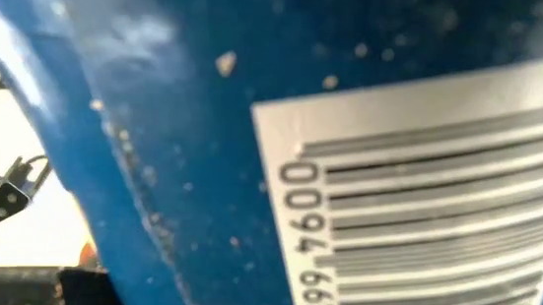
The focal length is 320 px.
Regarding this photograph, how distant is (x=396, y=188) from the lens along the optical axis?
0.040m

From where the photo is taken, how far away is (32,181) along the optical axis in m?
0.394

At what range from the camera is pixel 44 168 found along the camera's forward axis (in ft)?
1.362

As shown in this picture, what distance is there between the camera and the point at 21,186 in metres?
0.377
